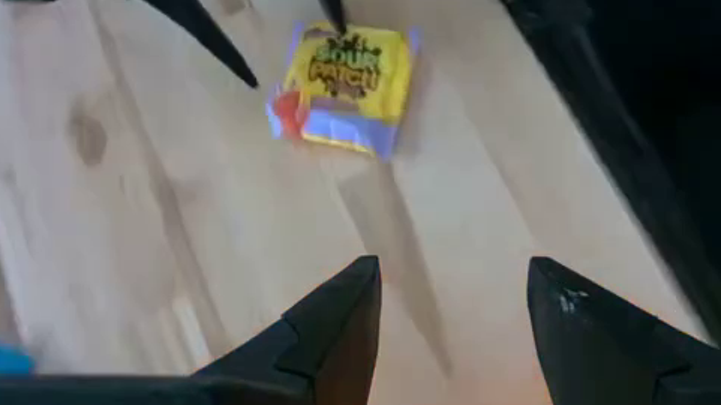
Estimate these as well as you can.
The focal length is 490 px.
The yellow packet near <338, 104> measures 6.5 cm across.
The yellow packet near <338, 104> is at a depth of 25.9 cm.
